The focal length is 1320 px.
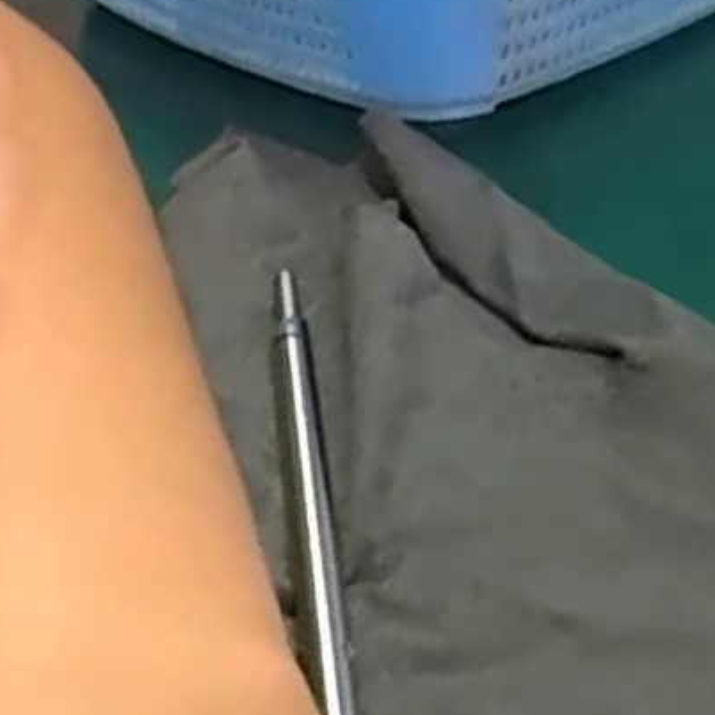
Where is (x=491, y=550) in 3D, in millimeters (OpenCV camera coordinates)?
(22, 31, 222)

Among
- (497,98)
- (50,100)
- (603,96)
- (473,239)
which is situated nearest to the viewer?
(50,100)

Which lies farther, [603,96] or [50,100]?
[603,96]

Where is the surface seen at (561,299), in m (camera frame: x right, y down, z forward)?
(0.042, -0.012, 0.272)

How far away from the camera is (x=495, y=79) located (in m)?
0.351

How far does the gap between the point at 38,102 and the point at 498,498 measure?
0.362ft

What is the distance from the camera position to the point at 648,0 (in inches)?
15.50

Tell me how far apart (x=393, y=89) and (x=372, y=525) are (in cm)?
16.1

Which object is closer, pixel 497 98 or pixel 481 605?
pixel 481 605

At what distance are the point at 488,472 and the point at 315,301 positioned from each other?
62 millimetres

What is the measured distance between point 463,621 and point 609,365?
6.4cm

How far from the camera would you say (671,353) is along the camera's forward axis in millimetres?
247

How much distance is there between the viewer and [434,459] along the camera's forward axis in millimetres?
239

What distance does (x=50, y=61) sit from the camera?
10.08 inches

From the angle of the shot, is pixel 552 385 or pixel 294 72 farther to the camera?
pixel 294 72

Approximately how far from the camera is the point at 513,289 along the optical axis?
0.908ft

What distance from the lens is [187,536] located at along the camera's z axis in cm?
17.3

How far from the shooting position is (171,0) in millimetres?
387

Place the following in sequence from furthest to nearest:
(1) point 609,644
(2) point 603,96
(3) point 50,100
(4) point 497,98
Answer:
(2) point 603,96, (4) point 497,98, (3) point 50,100, (1) point 609,644

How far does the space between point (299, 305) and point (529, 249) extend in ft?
0.166

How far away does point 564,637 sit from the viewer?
0.676 ft

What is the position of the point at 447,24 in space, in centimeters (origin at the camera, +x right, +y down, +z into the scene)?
(2.3, -8.6, 33.8)

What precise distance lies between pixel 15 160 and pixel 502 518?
10.2 centimetres
